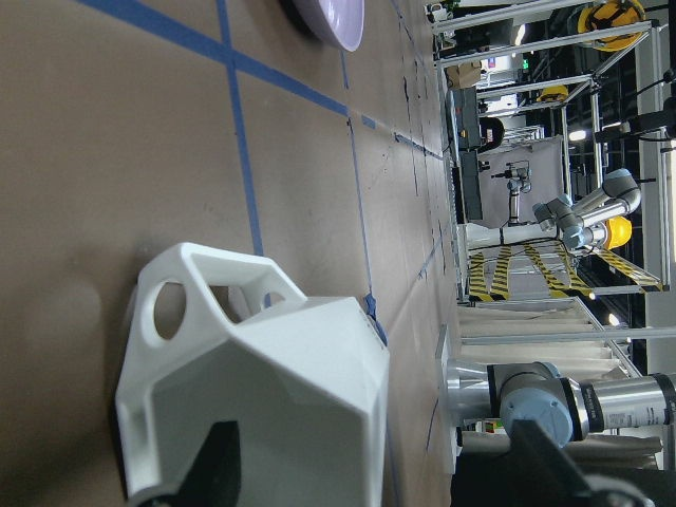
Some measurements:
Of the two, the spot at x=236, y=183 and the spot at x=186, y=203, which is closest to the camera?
The spot at x=186, y=203, I think.

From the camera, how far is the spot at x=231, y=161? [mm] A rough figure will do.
233 mm.

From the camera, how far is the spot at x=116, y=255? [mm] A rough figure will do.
Roughly 154 mm from the viewpoint.

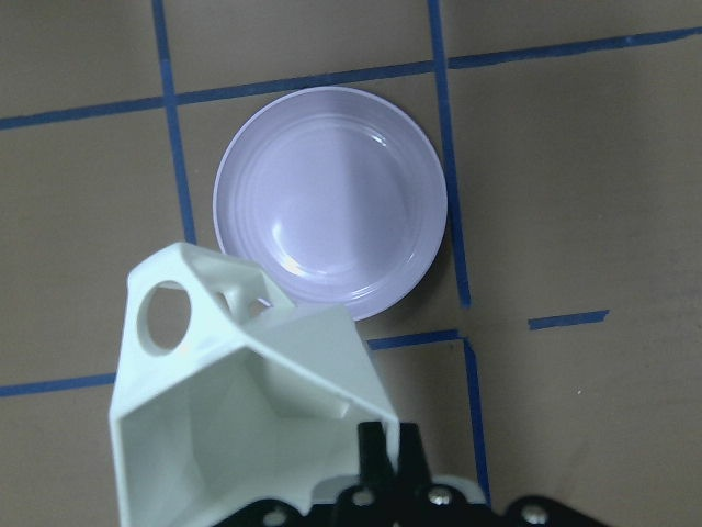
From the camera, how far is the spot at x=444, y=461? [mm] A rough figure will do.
477 mm.

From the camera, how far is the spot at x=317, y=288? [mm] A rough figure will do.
Roughly 456 mm from the viewpoint.

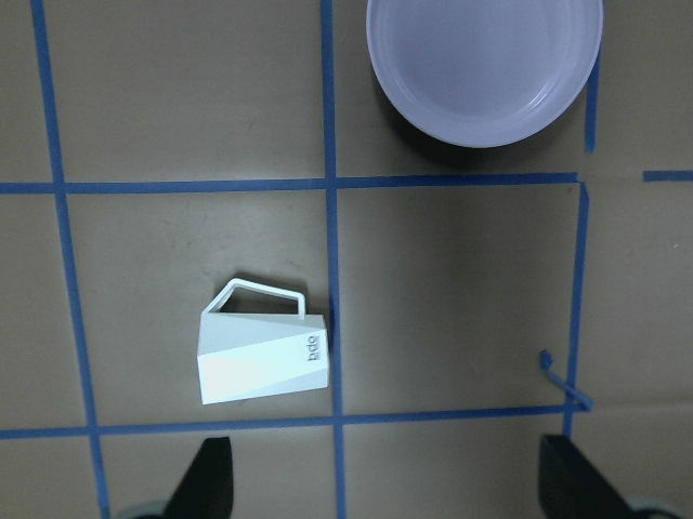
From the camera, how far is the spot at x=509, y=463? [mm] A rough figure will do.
531 mm.

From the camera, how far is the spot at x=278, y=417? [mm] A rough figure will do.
Roughly 503 mm from the viewpoint.

